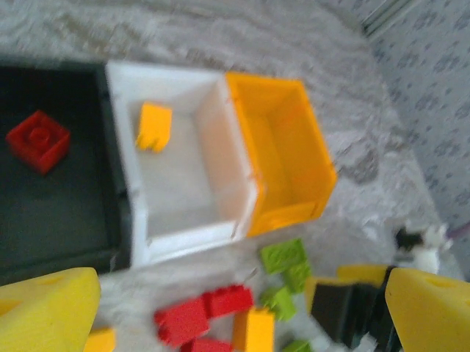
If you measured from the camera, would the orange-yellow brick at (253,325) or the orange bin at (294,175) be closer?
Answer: The orange-yellow brick is in front.
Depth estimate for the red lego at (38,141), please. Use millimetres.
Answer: That's 244 mm.
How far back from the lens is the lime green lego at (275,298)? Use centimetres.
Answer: 31.1 cm.
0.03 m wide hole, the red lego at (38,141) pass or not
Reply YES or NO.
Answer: NO.
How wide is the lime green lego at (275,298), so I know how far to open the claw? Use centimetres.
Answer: 2.8 cm wide.
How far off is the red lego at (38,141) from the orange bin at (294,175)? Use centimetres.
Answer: Straight line: 29.6 cm.
